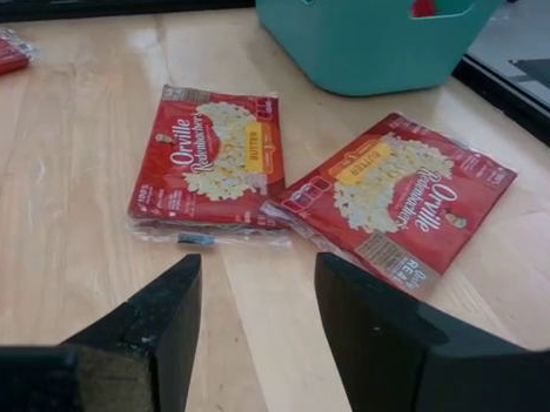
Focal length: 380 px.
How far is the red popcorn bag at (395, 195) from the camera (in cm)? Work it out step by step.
Physical span: about 10.3 cm
Edges: (334, 155), (465, 242)
Span in pixels = sqrt((465 - 334)^2 + (242 - 155)^2) = 157 px
Distance = focal length * physical span / span in pixels = 380 * 10.3 / 157 = 24.9 cm
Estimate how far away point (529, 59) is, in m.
2.350
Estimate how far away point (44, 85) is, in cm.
37.0
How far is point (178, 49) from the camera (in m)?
0.433
